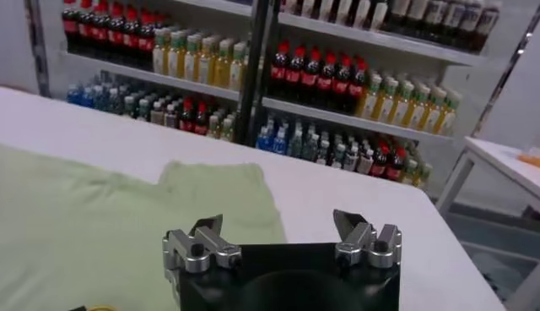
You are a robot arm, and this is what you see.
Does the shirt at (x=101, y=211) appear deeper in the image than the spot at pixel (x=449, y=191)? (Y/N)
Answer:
N
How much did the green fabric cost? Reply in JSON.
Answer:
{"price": null, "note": "The photo can't show what the green fabric cost."}
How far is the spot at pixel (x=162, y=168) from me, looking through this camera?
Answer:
around 0.470 meters
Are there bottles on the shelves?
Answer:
Yes, the shelves hold many bottles.
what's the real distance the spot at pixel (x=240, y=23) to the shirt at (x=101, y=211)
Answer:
around 1.346 meters
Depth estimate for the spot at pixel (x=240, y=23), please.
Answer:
around 1.454 meters
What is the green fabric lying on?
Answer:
The green fabric is lying on the white table.
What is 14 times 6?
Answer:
It's 84.
